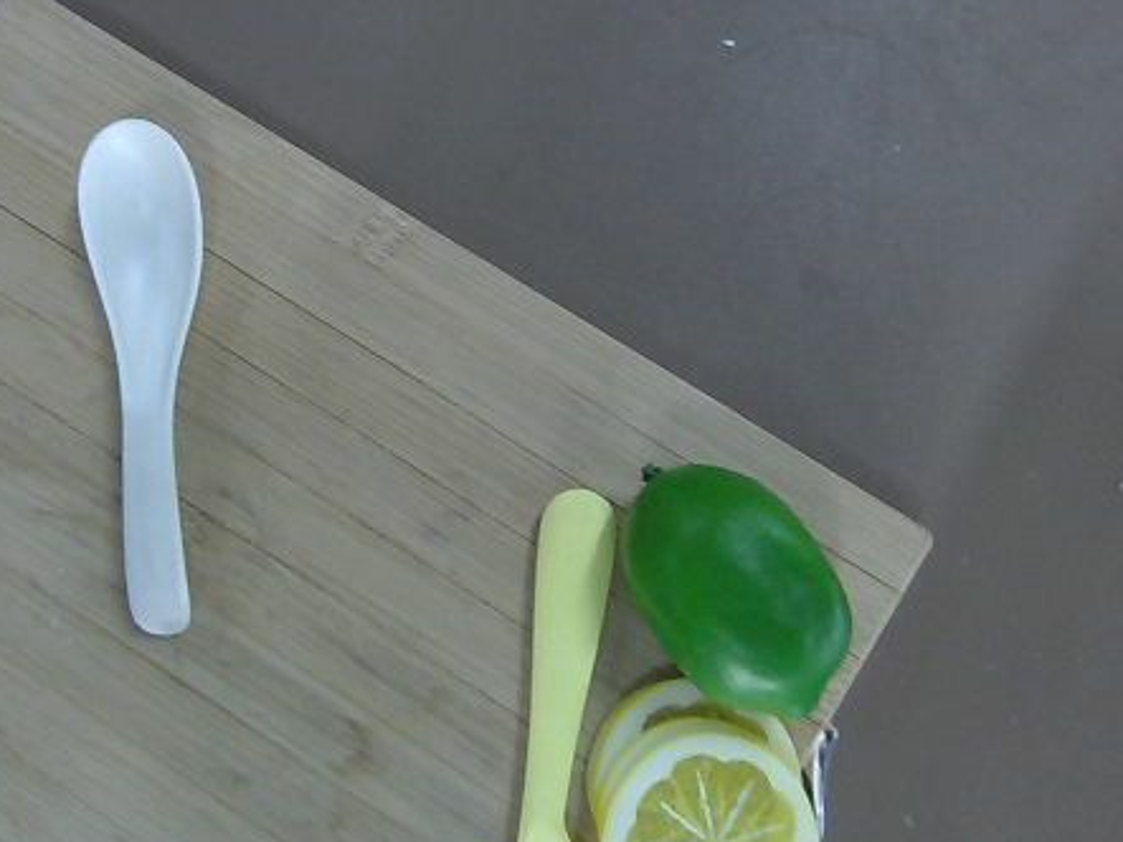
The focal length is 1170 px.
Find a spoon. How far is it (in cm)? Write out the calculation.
Pixel: (143, 361)
Edge pixels: (127, 119), (190, 602)
Size in pixels = sqrt((190 - 127)**2 + (602 - 119)**2) = 487 px
Real size ~ 14.0 cm
Depth = focal length * real size / size in pixels = 1170 * 14.0 / 487 = 33.6 cm
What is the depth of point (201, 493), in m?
0.349
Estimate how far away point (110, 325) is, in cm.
34.3
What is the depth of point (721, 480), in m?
0.311
